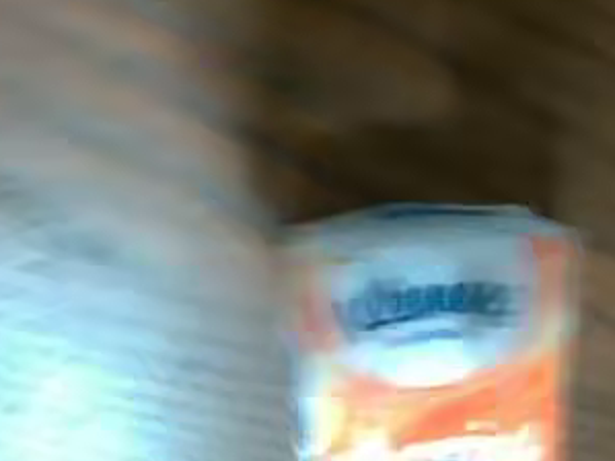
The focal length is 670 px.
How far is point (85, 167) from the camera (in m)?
0.126
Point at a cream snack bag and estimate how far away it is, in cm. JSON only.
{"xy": [428, 287], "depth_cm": 11.4}
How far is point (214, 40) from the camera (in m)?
0.122
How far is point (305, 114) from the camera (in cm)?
12.9
